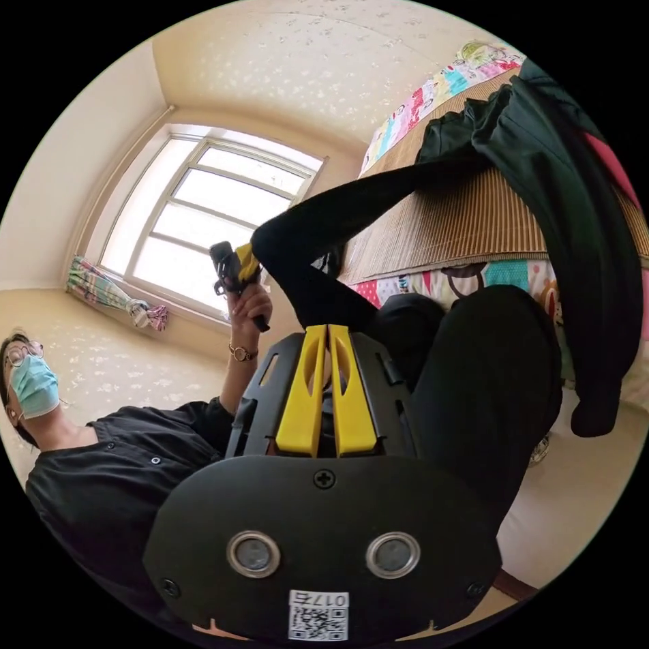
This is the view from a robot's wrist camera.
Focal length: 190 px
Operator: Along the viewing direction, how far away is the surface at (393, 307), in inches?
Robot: I'd estimate 11.0 in.
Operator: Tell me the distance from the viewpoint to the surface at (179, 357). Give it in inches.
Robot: About 42.6 in.
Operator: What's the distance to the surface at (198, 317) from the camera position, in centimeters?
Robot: Depth: 126.5 cm.
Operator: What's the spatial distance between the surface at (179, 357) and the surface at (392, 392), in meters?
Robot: It's about 1.455 m.
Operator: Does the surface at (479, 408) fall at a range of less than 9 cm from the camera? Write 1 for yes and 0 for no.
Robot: 0
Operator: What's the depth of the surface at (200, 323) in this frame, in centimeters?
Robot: Its depth is about 127.1 cm.
